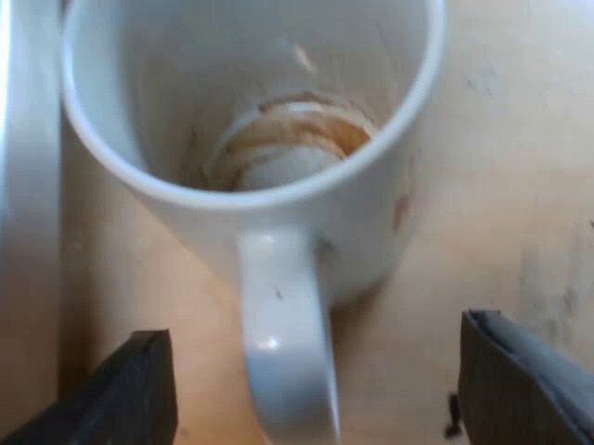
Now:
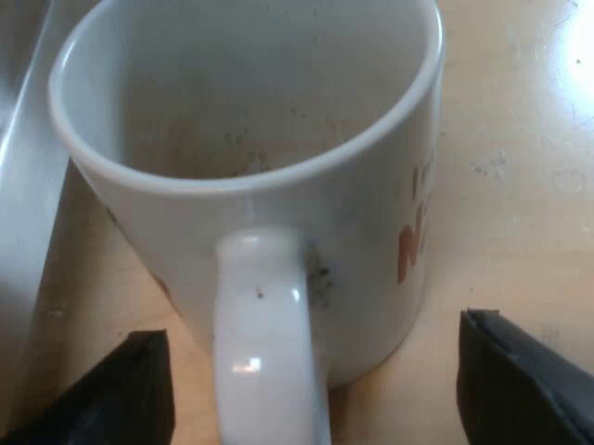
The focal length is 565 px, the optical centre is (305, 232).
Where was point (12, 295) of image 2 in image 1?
[39, 248]
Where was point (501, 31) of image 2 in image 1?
out of view
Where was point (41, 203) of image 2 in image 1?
[46, 150]
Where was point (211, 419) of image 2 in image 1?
[230, 338]
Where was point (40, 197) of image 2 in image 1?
[44, 143]
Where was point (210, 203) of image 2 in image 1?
[228, 213]
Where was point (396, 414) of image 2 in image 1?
[390, 329]
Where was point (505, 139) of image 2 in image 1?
[498, 48]
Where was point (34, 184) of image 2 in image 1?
[37, 132]
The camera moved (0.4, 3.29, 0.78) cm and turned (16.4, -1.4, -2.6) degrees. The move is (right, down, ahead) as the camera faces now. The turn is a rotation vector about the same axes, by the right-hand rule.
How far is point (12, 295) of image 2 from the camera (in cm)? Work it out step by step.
Same point in image 1: (39, 248)
Lens distortion: small
Corrected for the turn = (39, 248) rotated by (-16.4, 1.4, 2.6) degrees = (39, 402)
Shift in y = 402 - 295 = 107 px
Pixels from centre = 402 - 232 = 170 px
Depth = (focal length * move down - pixels from centre * move ahead) / shift = (565 * 3.29 - 170 * 0.78) / 107 = (1858.85 - 132.6) / 107 = 1726.25 / 107 = 16.1 cm
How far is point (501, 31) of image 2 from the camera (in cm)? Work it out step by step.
Same point in image 1: out of view, so can't triangulate
Depth by eye: about 25.8 cm
